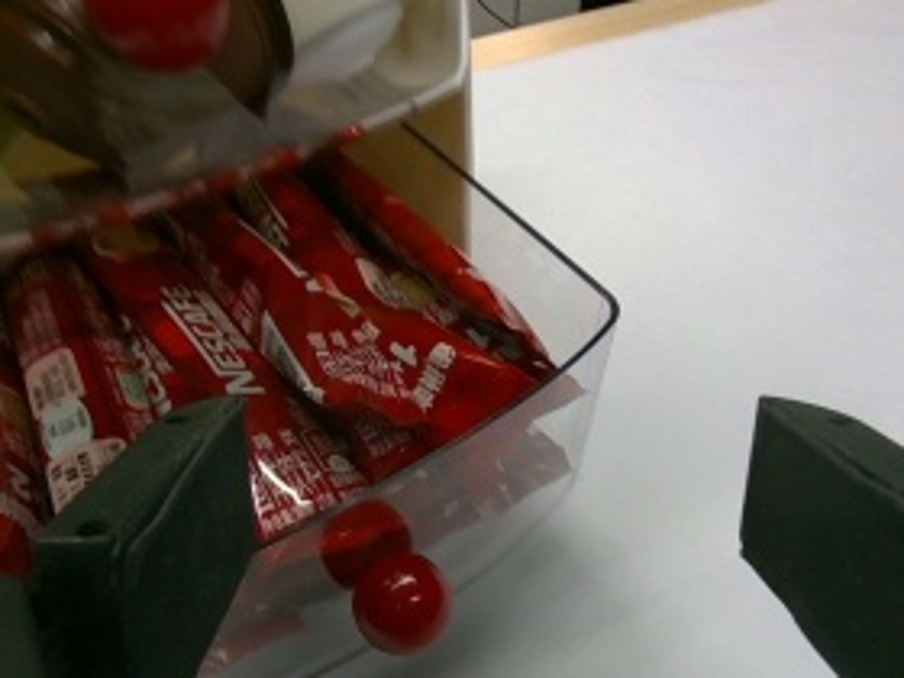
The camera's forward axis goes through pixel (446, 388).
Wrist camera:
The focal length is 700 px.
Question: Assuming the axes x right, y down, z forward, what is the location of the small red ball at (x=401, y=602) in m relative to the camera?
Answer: (-0.007, 0.036, 0.119)

